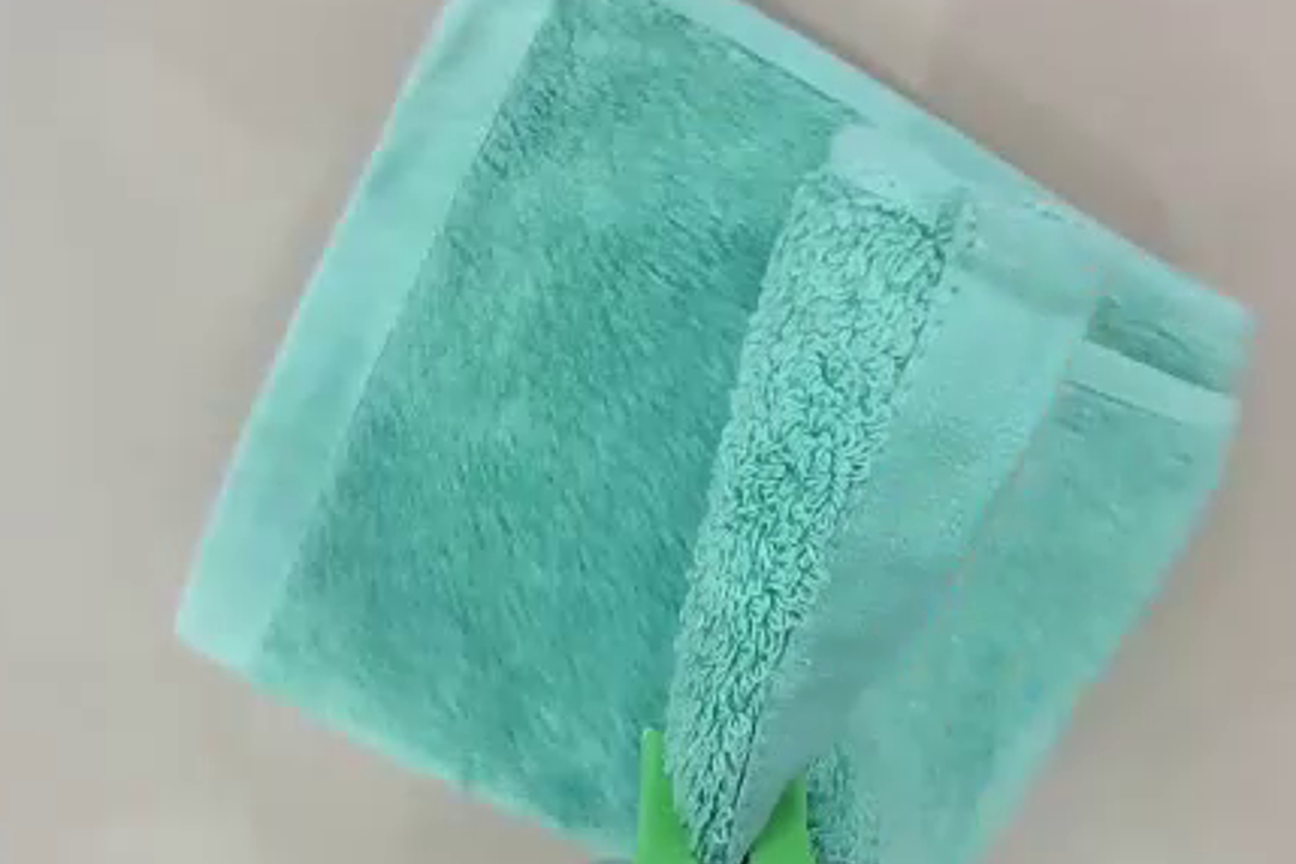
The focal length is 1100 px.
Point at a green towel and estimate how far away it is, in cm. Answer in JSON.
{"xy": [675, 445], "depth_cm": 20.8}
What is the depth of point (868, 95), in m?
0.205
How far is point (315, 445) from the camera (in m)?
0.219
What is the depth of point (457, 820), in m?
0.262
